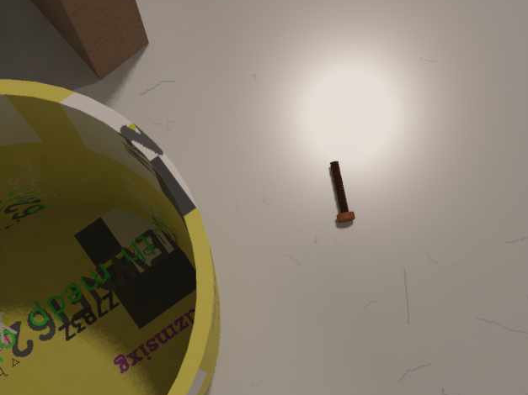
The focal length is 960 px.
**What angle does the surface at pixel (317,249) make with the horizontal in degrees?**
0

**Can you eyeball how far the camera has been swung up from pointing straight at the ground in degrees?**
12

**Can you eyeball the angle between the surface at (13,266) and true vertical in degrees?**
90

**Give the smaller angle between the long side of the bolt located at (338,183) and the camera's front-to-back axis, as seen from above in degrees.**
11

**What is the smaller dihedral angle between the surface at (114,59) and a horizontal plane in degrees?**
90

